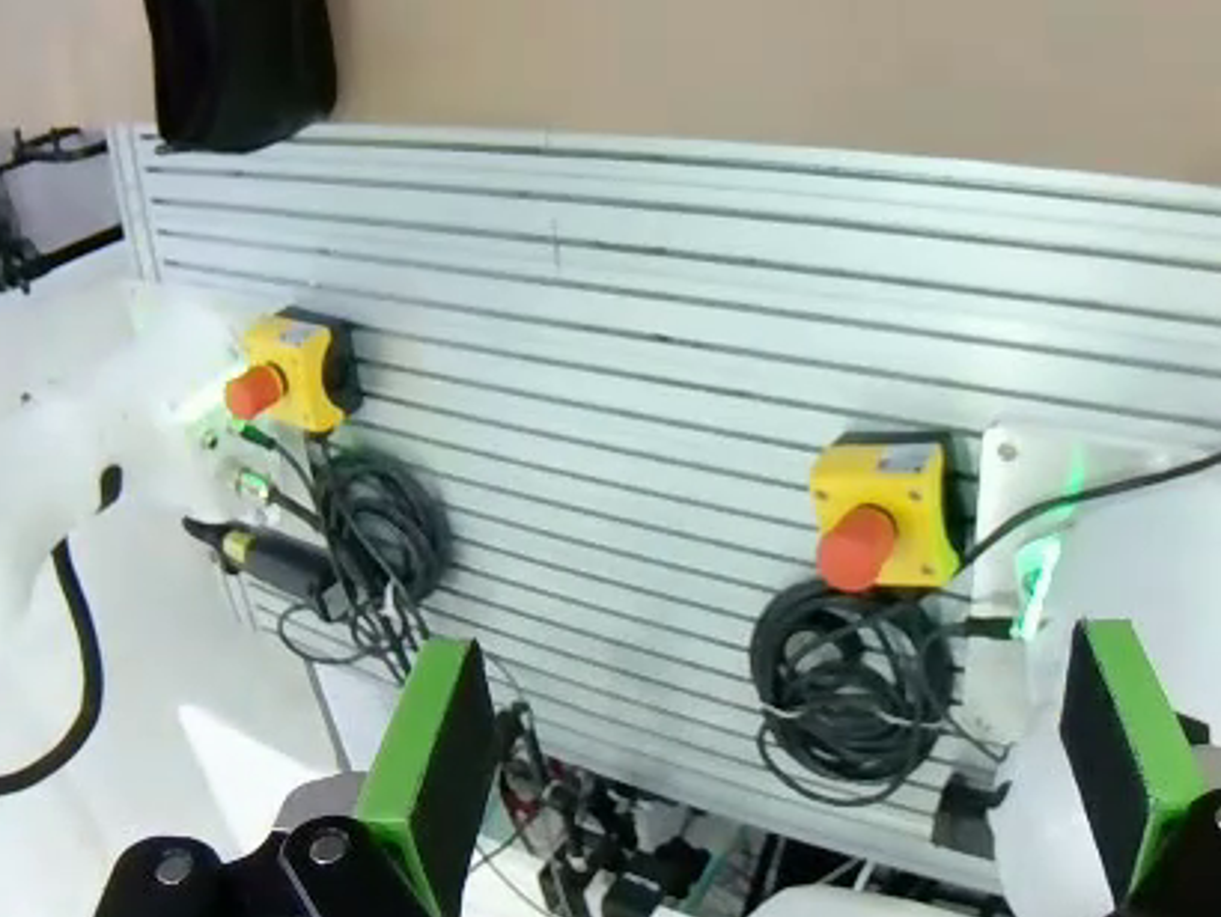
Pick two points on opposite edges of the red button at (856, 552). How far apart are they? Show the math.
Physical size ≈ 4.8 cm
Edge pixels: (829, 580), (890, 519)
Apparent size = √((890 - 829)² + (580 - 519)²) = 86 px
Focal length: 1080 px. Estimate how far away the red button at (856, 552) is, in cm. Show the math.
Depth = focal length · physical size / apparent size = 1080 · 4.8 / 86 = 60.3 cm
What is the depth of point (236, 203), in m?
0.83
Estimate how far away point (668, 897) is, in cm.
83.7
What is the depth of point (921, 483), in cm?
58.7
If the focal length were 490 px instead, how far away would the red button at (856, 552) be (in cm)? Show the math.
Depth = focal length · physical size / apparent size = 490 · 4.8 / 86 = 27.3 cm
